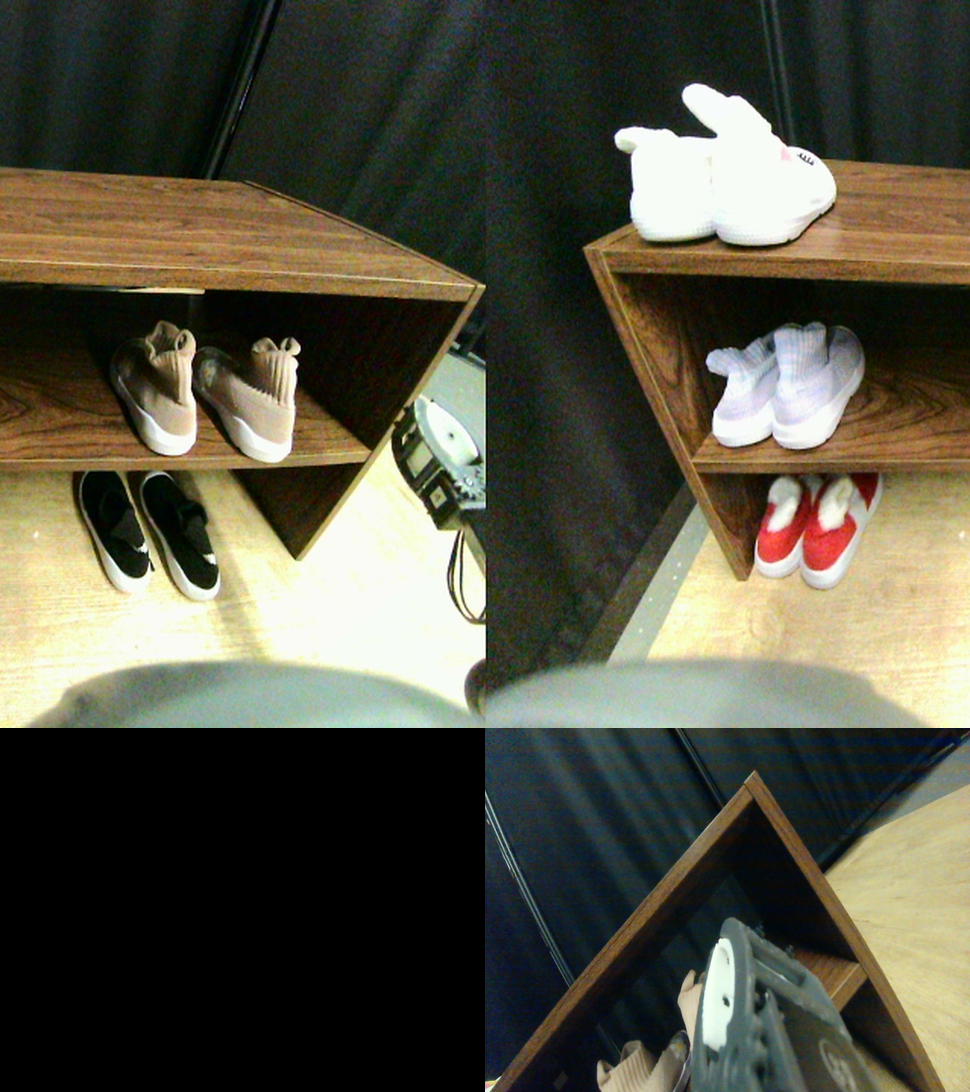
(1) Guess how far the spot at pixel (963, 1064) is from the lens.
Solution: 18.7 centimetres
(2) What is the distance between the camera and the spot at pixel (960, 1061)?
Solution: 19.0 centimetres
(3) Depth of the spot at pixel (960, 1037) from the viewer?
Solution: 20.5 centimetres
